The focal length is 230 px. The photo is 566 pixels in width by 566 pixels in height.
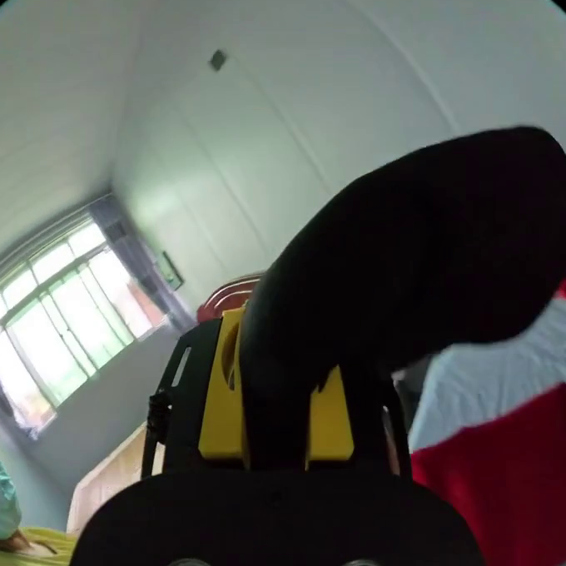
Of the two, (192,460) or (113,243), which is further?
(113,243)

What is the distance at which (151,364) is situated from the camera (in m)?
2.536

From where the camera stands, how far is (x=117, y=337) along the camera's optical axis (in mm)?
2480

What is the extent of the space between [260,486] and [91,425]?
3.362 metres

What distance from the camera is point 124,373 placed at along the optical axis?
2320 millimetres

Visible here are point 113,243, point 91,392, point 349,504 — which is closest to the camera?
point 349,504

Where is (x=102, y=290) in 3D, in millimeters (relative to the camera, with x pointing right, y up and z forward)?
(-2392, -18, 2543)

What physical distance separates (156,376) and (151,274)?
1.337 meters

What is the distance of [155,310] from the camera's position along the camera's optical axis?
2.800 metres

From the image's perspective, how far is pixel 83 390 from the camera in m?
1.965

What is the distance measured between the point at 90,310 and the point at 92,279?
1.390ft

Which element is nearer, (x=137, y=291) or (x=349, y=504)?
(x=349, y=504)

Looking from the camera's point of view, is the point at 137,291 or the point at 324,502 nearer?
the point at 324,502

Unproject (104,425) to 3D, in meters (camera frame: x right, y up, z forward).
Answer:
(-2.203, -1.647, 1.945)

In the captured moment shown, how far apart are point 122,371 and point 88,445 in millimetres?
1107

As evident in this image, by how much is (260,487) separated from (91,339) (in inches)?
132.64

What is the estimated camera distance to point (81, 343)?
2200mm

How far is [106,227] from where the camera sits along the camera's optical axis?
103.92 inches

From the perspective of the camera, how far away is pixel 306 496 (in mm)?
38

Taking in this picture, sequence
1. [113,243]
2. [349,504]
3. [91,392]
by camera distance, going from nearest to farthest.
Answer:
[349,504], [91,392], [113,243]

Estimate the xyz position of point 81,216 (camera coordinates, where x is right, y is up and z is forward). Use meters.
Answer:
(-2.868, 1.080, 2.544)

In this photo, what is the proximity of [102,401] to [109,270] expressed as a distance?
1.734 metres

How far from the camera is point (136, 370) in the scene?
2.408 metres
